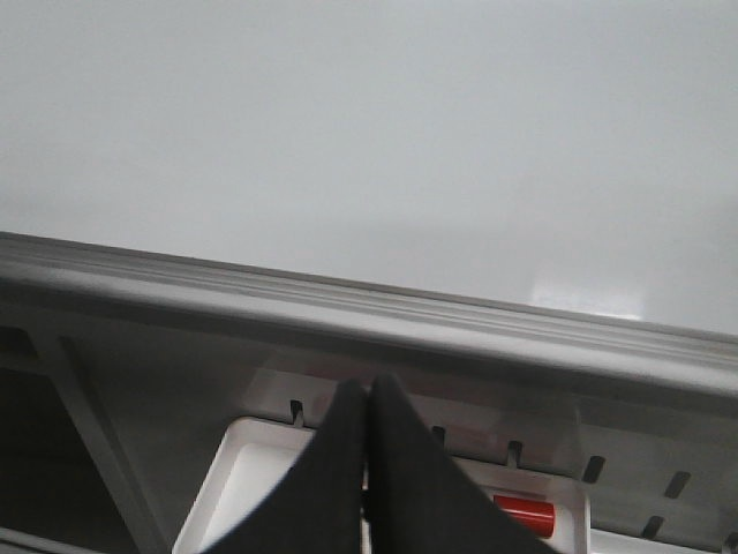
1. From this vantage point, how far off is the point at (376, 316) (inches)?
Approximately 8.3 in.
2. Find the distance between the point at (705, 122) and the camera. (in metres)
Depth: 0.195 m.
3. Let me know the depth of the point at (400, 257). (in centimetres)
That's 21.1 cm.
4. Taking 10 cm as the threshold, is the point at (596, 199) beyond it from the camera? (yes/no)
yes
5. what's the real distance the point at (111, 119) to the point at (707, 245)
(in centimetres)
They're about 23.3 cm apart.
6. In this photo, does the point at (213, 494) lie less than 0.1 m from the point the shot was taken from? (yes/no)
no
